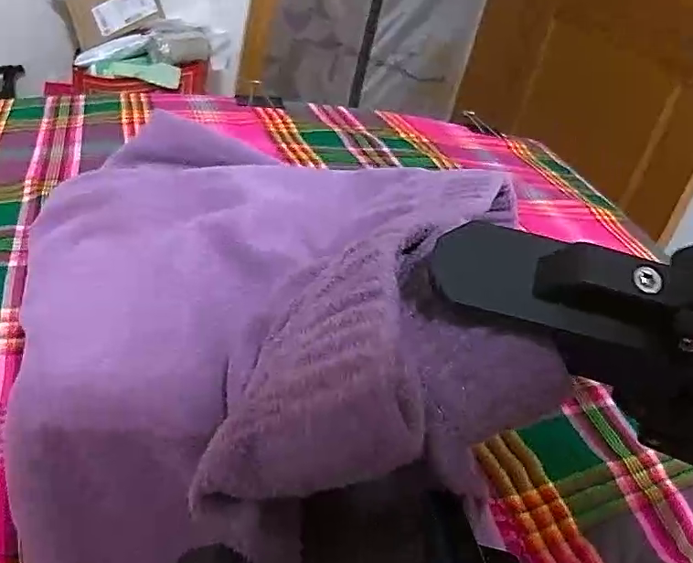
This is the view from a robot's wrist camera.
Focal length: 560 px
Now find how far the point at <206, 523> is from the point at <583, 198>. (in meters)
0.548
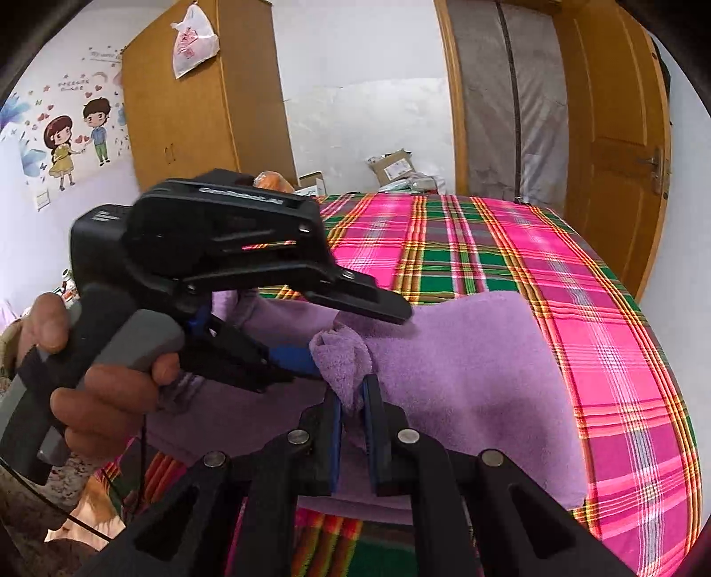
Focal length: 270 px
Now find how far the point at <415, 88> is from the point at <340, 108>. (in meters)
0.433
